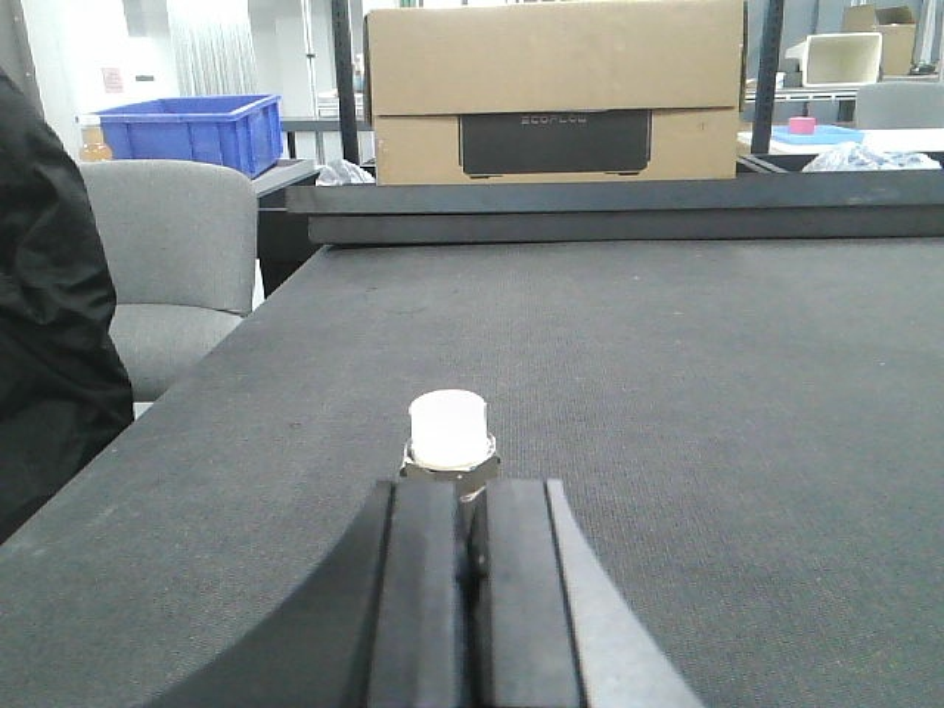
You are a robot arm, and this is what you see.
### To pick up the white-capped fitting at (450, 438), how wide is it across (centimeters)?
The real-world width of the white-capped fitting at (450, 438) is close to 3.1 centimetres.

